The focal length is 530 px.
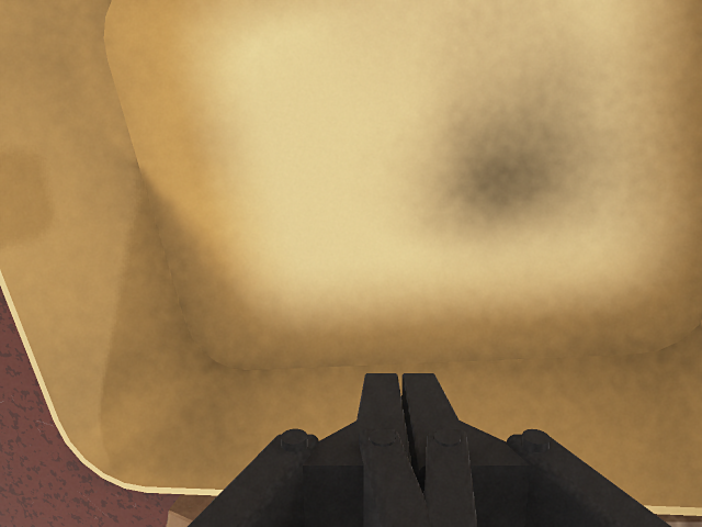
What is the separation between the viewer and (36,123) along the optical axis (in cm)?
18.3

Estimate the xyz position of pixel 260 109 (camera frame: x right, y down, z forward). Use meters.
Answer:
(-0.036, -0.061, 0.209)

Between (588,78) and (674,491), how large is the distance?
126 mm

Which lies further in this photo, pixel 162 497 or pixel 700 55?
pixel 162 497

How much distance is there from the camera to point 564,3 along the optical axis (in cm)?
17.1

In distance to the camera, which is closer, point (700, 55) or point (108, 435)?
point (700, 55)

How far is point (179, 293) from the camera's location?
0.813 feet

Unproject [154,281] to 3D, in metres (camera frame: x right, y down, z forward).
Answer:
(-0.087, 0.008, 0.234)

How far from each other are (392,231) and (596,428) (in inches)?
3.90

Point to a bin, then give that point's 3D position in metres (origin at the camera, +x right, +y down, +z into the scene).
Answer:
(357, 225), at (0.002, -0.015, 0.214)

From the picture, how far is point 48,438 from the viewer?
309 millimetres

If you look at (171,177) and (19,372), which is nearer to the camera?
(171,177)

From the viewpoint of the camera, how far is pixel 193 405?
22.4 centimetres

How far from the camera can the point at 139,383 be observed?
0.712 feet

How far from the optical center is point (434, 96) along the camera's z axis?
0.190 metres

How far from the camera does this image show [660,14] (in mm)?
165

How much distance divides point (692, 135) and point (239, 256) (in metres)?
0.176

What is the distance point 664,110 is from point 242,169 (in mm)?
154
